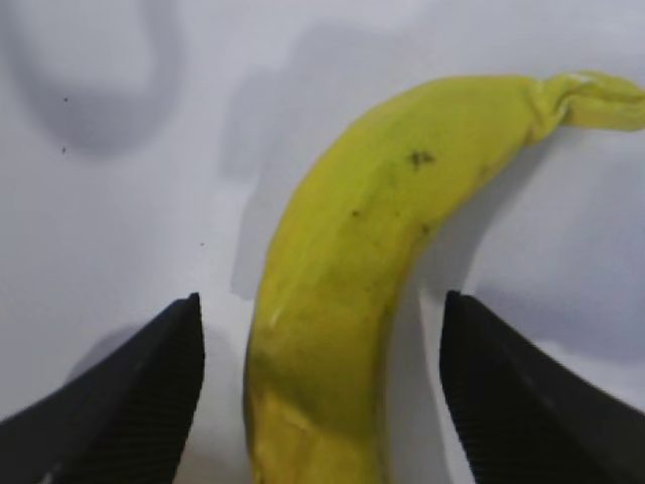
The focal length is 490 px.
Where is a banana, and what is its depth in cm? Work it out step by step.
Pixel: (379, 194)
Endpoints: (251, 462), (527, 77)
Apparent size = sqrt((527 - 251)**2 + (462 - 77)**2) = 474 px
True size ~ 10.3 cm
Distance from the camera = focal length * true size / apparent size = 490 * 10.3 / 474 = 10.6 cm
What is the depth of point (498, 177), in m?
0.13
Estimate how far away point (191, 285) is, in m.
0.15
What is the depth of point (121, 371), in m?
0.08
